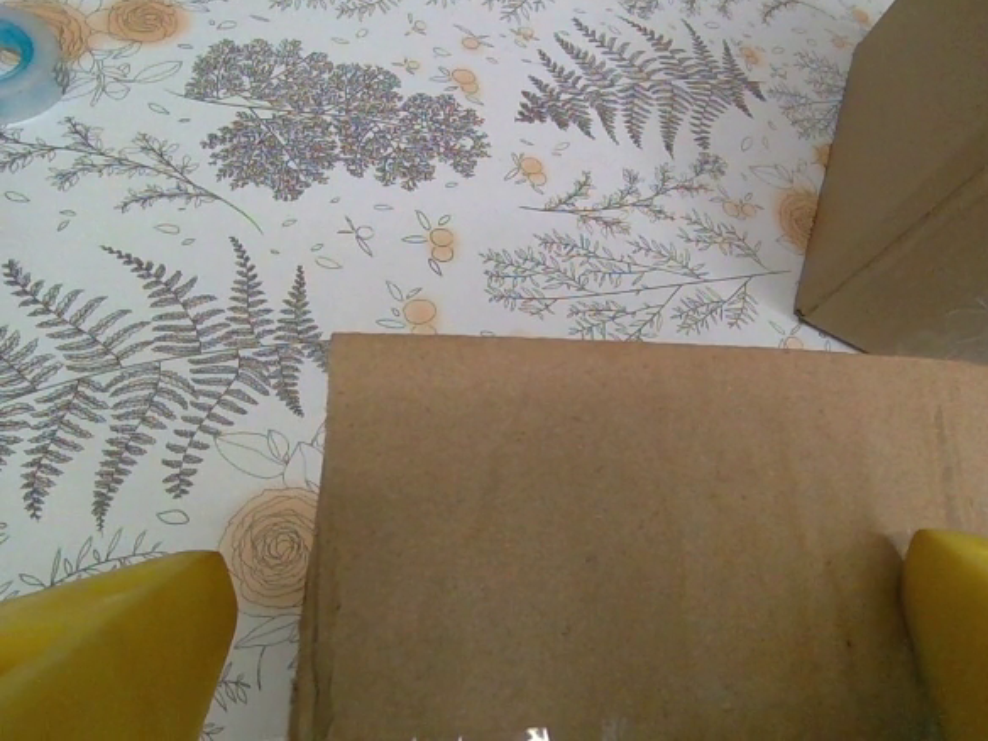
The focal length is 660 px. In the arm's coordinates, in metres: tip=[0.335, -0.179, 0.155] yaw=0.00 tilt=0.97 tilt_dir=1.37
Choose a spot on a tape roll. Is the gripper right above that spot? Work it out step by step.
Tape roll: pixel (26, 48)
Going straight down, the gripper lands at: (559, 577)
Gap right in the picture ≈ -0.178 m
Gap up in the picture ≈ 0.208 m
Picture right, in the arm's axes = (cos(yaw), sin(yaw)) = (cos(0.00), sin(0.00)) = (1.000, 0.000)
Picture up, in the arm's axes = (-sin(yaw), cos(yaw)) = (0.000, 1.000)
Move = gap right · picture right + gap up · picture up = -0.178 · (1.000, 0.000) + 0.208 · (0.000, 1.000) = (-0.178, 0.208) m
New position = tip + move = (0.335, -0.179) + (-0.178, 0.208) = (0.157, 0.029) m
Distance to move = √((-0.178)² + 0.208²) = 0.274 m
Lined up (within 0.02 m)? 0.274 ≥ 0.02, so no
